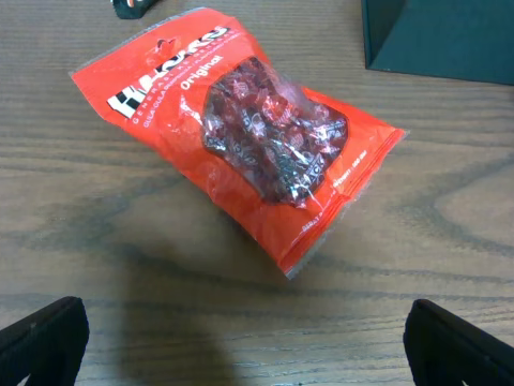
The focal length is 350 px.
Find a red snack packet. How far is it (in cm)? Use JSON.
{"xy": [280, 149], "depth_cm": 17.9}
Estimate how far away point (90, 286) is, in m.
0.18
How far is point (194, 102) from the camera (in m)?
0.19
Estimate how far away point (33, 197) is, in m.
0.20
